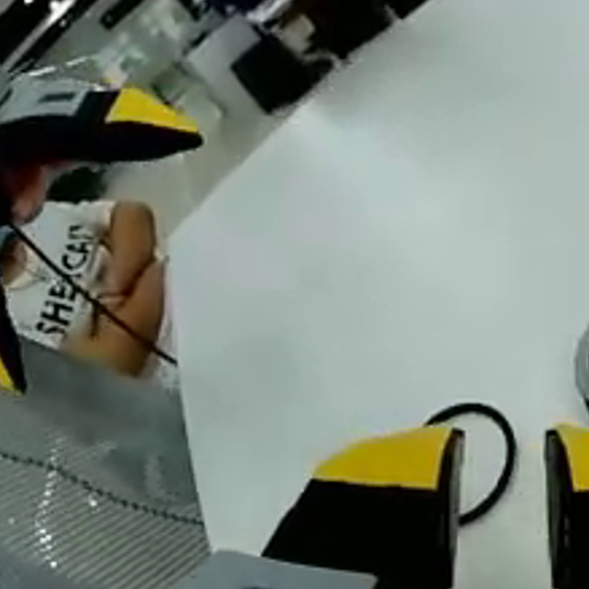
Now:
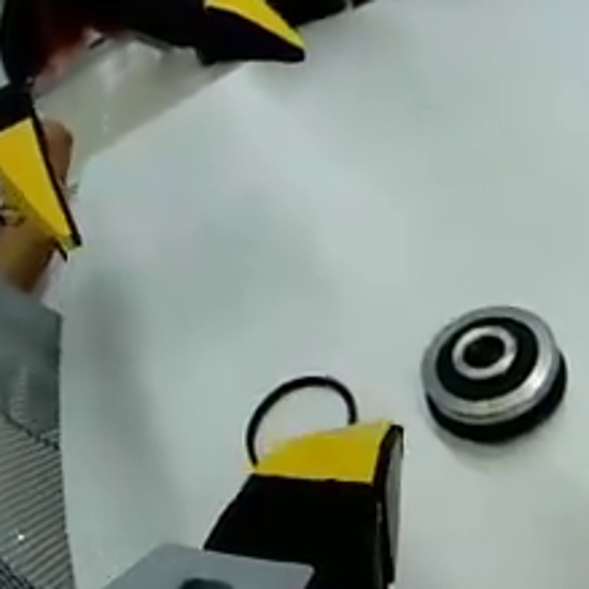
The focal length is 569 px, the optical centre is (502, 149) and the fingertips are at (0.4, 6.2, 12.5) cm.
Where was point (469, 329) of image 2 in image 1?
out of view
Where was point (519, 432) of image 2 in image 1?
out of view
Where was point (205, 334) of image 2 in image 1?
[334, 382]
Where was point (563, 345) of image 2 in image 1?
out of view
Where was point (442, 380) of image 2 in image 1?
out of view
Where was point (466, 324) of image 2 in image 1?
out of view
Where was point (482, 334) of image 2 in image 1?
out of view
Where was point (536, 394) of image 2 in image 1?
out of view
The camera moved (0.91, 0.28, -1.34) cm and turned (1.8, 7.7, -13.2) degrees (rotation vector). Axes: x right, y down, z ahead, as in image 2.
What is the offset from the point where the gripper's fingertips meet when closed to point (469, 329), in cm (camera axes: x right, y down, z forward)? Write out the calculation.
In image 1: out of view, so can't triangulate
Depth ≈ 17.2 cm
Right of the camera ≈ -1.0 cm
Down from the camera ≈ 5.6 cm
Offset = (right, down, depth) − fingertips = (-1.0, 5.6, 17.2) − (0.4, 6.2, 12.5) = (-1.4, -0.6, 4.7) cm
Between the fingers? no
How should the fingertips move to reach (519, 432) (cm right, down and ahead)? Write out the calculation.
In image 1: out of view, so can't triangulate
Depth ≈ 15.1 cm
Right of the camera ≈ 0.5 cm
Down from the camera ≈ 8.2 cm
Offset = (right, down, depth) − fingertips = (0.5, 8.2, 15.1) − (0.4, 6.2, 12.5) = (0.1, 2.0, 2.6) cm
Between the fingers? no
